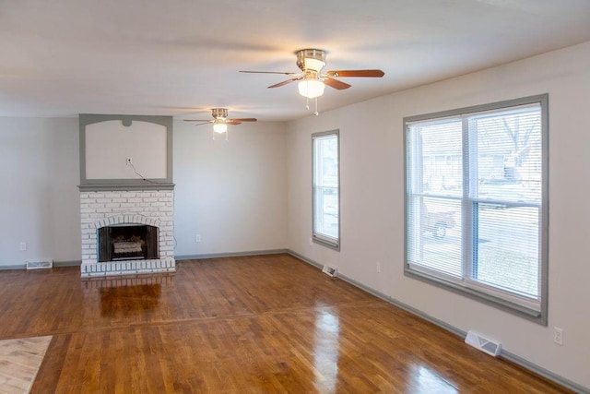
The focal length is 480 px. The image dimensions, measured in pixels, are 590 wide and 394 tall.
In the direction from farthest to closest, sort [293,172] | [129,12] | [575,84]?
[293,172], [575,84], [129,12]

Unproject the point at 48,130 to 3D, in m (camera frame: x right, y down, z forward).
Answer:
(-3.94, -1.06, 7.69)

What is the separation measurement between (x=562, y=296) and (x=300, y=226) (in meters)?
5.32

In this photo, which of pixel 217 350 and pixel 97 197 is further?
pixel 97 197

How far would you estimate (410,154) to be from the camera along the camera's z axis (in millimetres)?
5215

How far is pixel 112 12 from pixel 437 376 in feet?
10.7

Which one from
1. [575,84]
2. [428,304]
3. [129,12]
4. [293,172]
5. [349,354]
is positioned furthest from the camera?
[293,172]

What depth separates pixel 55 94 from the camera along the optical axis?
17.3ft

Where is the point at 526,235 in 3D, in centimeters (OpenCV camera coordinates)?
(183, 30, 379)

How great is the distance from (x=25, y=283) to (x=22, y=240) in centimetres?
131

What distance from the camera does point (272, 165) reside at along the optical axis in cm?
890

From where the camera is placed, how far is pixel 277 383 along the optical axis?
11.5ft

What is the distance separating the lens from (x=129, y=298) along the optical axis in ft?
19.2

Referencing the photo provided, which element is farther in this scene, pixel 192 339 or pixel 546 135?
pixel 192 339

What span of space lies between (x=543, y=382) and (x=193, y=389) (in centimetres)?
253

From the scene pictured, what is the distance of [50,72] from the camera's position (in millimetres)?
4094

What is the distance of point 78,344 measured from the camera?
4.29 meters

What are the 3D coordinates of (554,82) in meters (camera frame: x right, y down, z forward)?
(1.89, -0.83, 3.50)

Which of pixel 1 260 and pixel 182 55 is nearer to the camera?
pixel 182 55

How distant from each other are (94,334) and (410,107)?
12.8 feet

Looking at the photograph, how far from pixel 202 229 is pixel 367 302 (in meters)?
3.86

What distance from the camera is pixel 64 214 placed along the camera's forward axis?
7.80 m

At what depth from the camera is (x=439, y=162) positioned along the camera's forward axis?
15.9 ft
